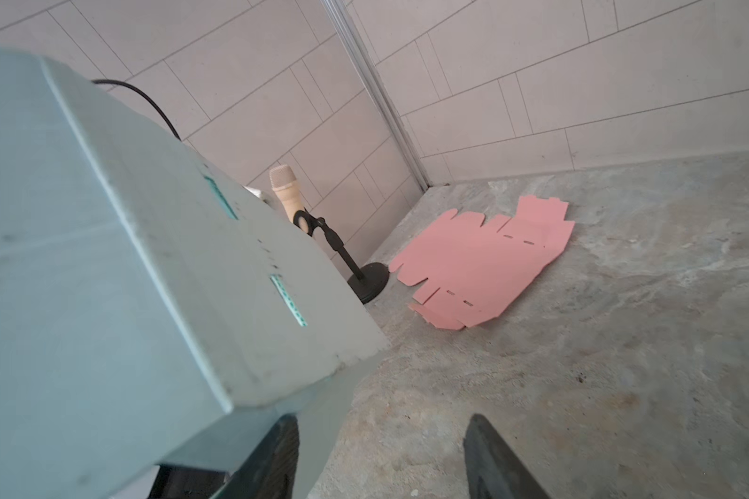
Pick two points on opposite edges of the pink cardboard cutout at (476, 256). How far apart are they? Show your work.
Real span ≈ 28.7 cm
Edges: (420, 313), (536, 197)
Span in pixels = √((536 - 420)² + (313 - 197)²) = 164 px
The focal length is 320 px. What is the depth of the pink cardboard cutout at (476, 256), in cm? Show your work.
Distance from the camera = focal length · real span / span in pixels = 320 · 28.7 / 164 = 56.0 cm
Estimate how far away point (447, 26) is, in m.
0.621
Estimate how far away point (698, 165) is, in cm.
46.0
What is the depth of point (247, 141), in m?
0.681
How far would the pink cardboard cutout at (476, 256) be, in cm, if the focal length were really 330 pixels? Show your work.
Distance from the camera = focal length · real span / span in pixels = 330 · 28.7 / 164 = 57.8 cm
